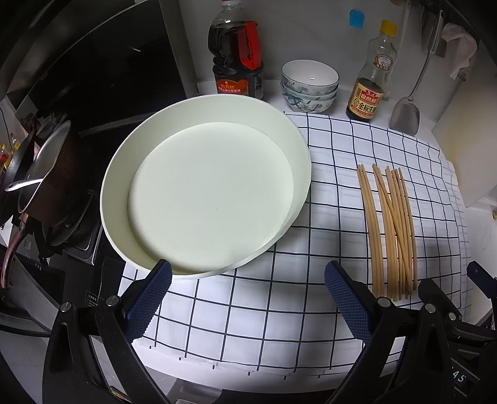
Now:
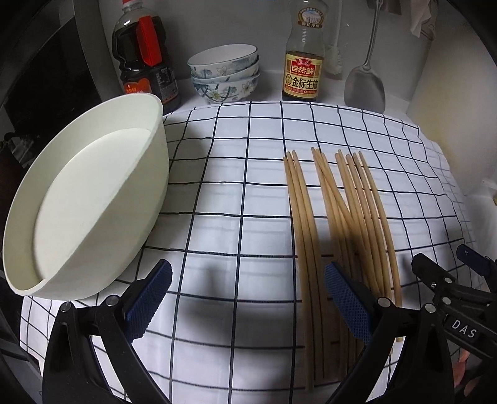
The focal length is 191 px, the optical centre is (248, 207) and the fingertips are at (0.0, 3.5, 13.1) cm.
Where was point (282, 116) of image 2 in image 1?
[352, 134]
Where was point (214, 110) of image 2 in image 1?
[303, 119]
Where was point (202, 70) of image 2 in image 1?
[300, 87]
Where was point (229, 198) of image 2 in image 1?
[329, 194]
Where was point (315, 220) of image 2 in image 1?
[376, 213]
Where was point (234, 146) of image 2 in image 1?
[325, 155]
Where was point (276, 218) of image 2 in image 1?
[355, 209]
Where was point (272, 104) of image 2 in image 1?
[345, 122]
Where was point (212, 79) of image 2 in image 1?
[306, 96]
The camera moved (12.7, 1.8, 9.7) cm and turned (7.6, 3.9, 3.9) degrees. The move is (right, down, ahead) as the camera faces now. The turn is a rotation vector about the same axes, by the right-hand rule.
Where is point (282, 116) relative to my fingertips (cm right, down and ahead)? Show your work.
Match in image 1: (352, 134)
Lens distortion: too large to triangulate
Depth ≈ 25.2 cm
Right of the camera ≈ 4.9 cm
Down from the camera ≈ -13.3 cm
Offset = (right, down, depth) - fingertips = (4.9, -13.3, 25.2) - (0.0, 3.5, 13.1) = (4.9, -16.8, 12.1) cm
Is that point where the fingertips would close? no
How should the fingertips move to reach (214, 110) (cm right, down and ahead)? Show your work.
Match in image 1: (303, 119)
Lens distortion: too large to triangulate
Depth ≈ 26.1 cm
Right of the camera ≈ -5.2 cm
Down from the camera ≈ -14.9 cm
Offset = (right, down, depth) - fingertips = (-5.2, -14.9, 26.1) - (0.0, 3.5, 13.1) = (-5.2, -18.4, 13.0) cm
Is that point where the fingertips would close? no
